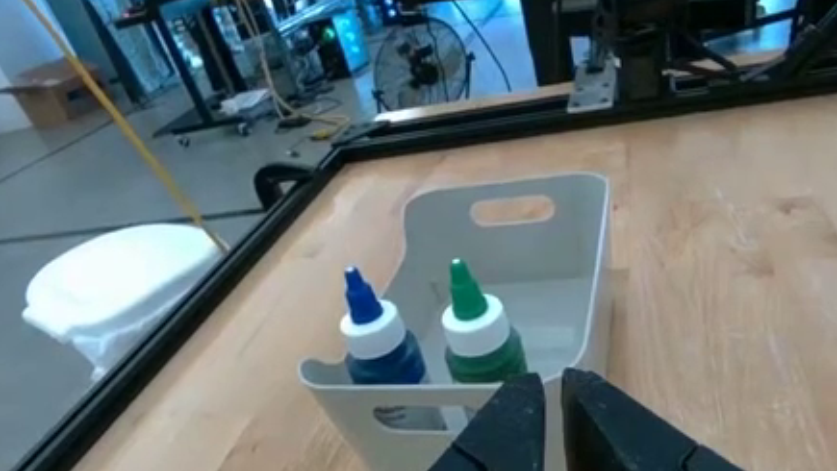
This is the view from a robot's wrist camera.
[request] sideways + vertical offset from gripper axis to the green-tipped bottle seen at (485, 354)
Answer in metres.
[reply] 0.012 to the left, 0.065 down
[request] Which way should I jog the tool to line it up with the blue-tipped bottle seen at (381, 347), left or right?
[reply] left
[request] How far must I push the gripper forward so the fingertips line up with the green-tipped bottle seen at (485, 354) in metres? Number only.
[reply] 0.142
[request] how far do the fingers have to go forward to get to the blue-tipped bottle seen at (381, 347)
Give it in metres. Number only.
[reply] 0.156
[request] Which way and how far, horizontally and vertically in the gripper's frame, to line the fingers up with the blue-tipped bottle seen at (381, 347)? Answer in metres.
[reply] 0.058 to the left, 0.068 down
